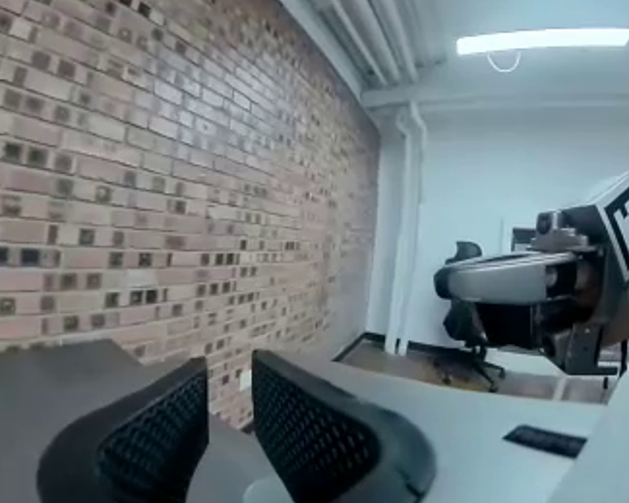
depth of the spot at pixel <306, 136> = 163.0cm
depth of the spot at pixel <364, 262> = 305.1cm
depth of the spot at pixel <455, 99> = 230.2cm
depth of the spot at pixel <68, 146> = 51.0cm
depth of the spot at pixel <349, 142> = 230.7cm
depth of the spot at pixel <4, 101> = 34.6cm
